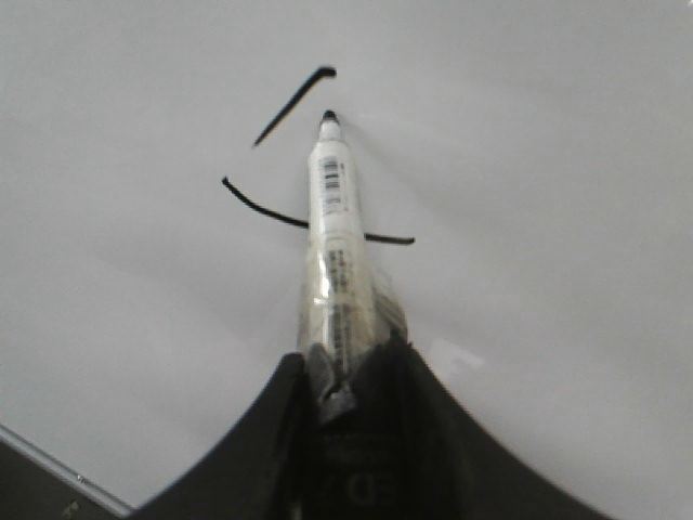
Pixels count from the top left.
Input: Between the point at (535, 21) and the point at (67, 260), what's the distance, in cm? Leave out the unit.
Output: 24.3
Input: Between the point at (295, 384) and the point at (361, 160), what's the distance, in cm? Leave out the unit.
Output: 10.5
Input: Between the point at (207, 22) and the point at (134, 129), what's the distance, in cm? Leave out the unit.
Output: 5.9
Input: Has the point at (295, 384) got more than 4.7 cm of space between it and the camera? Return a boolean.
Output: True
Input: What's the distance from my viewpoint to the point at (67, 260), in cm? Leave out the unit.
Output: 27.6
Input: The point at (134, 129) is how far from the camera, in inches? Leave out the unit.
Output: 8.8
